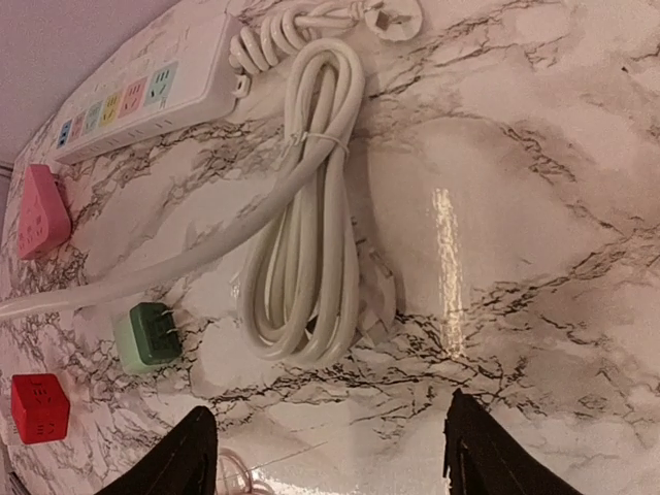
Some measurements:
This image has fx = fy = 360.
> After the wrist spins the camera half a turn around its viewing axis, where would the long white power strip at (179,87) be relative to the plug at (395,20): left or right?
right
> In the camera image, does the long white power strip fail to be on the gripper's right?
yes
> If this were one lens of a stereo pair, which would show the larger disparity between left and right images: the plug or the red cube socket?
the plug
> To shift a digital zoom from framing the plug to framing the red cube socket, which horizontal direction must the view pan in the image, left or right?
left
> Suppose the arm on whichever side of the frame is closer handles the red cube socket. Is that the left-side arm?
yes
